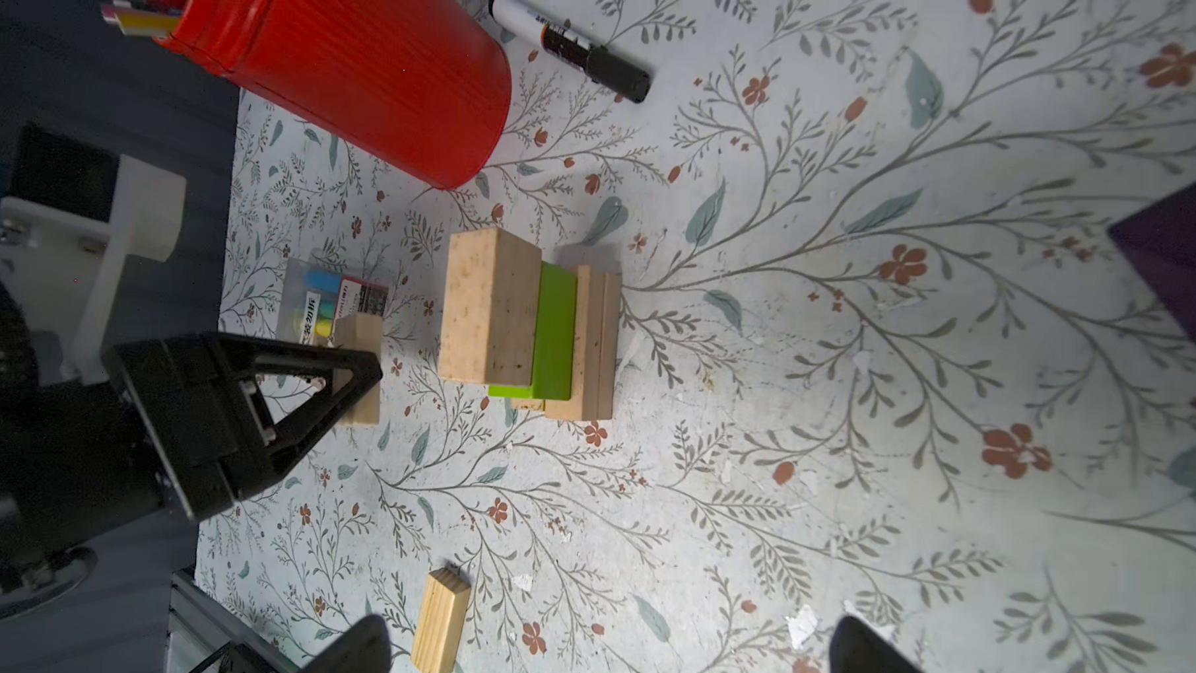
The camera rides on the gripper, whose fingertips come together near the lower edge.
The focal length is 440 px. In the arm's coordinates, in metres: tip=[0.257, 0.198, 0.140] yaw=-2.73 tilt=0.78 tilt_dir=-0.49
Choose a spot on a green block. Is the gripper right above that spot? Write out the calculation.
Green block: pixel (555, 335)
Going straight down, the gripper lands at: (755, 532)
Error right in the picture ≈ -0.081 m
Error up in the picture ≈ 0.088 m
Picture right, in the arm's axes = (cos(yaw), sin(yaw)) = (cos(-2.73), sin(-2.73)) = (-0.916, -0.400)
Picture up, in the arm's axes = (-sin(yaw), cos(yaw)) = (0.400, -0.916)
Move = error right · picture right + error up · picture up = -0.081 · (-0.916, -0.400) + 0.088 · (0.400, -0.916) = (0.109, -0.048) m
Target = tip + move = (0.257, 0.198) + (0.109, -0.048) = (0.366, 0.150) m
Distance to move = √(0.109² + (-0.048)²) = 0.119 m
Lined up (within 0.02 m)? 0.119 ≥ 0.02, so no
